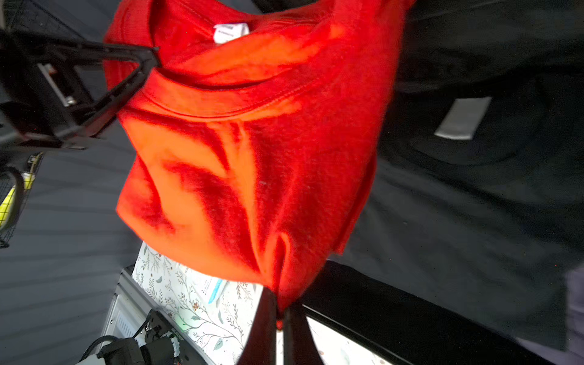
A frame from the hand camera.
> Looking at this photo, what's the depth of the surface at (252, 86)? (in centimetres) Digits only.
15.3
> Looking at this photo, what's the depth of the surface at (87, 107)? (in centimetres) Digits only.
14.7
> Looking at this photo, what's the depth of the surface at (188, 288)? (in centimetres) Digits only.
48.4
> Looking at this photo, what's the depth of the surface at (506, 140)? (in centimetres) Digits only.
19.9
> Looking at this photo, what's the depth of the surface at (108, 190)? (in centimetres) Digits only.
57.0
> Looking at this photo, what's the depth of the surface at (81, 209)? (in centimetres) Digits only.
53.0
